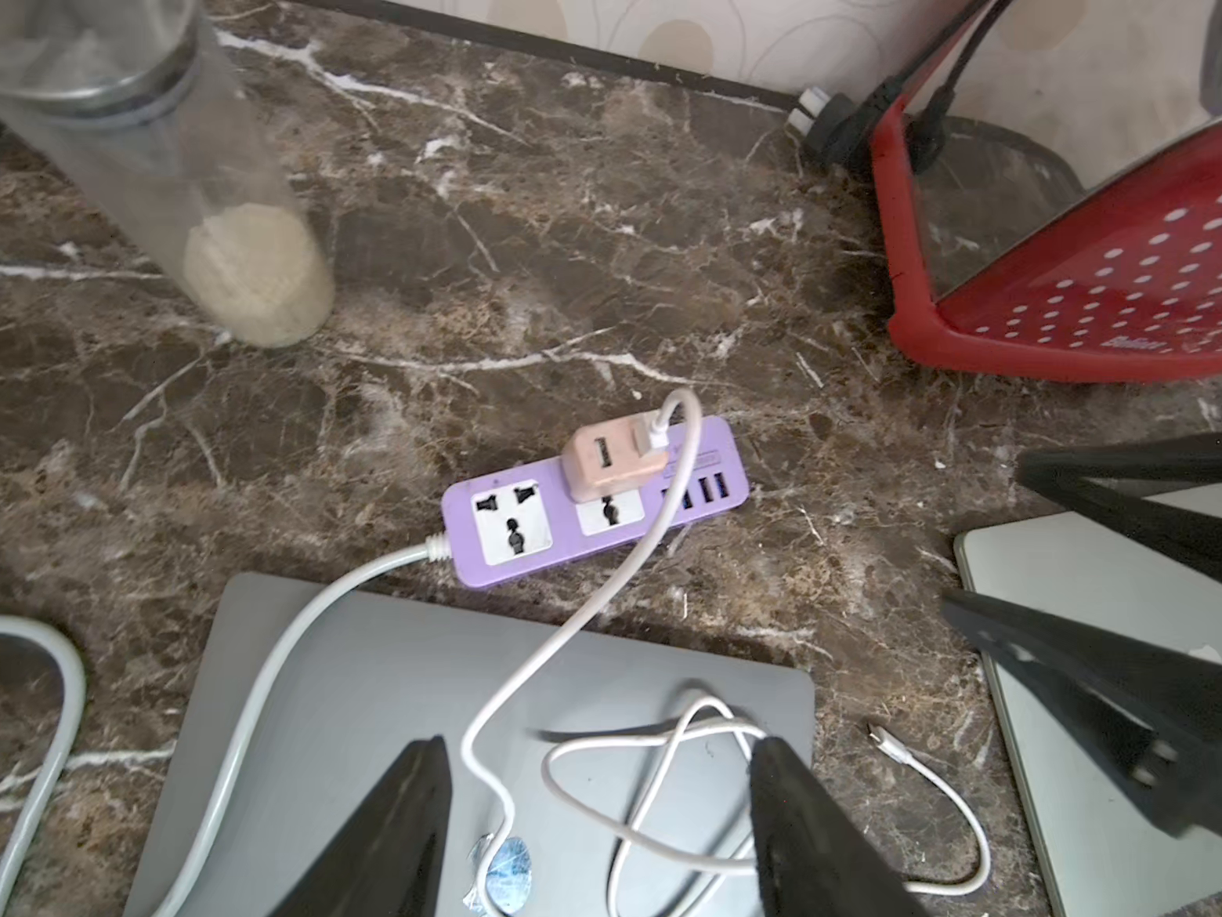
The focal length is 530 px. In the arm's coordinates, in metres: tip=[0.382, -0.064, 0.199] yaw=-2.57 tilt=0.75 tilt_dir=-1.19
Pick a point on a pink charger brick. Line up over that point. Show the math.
Pink charger brick: at (611, 459)
Going straight down, the gripper lands at: (531, 674)
Gap right in the image ≈ 0.027 m
Gap up in the image ≈ 0.086 m
Image right, in the arm's axes = (cos(yaw), sin(yaw)) = (cos(-2.57), sin(-2.57)) = (-0.841, -0.541)
Image up, in the arm's axes = (-sin(yaw), cos(yaw)) = (0.541, -0.841)
Move = gap right × image right + gap up × image up = 0.027 × (-0.841, -0.541) + 0.086 × (0.541, -0.841) = (0.024, -0.087) m
New position = tip + move = (0.382, -0.064) + (0.024, -0.087) = (0.406, -0.151) m
Distance to move = √(0.024² + (-0.087)²) = 0.090 m
Lined up already (within 0.02 m)? 0.090 ≥ 0.02, so no
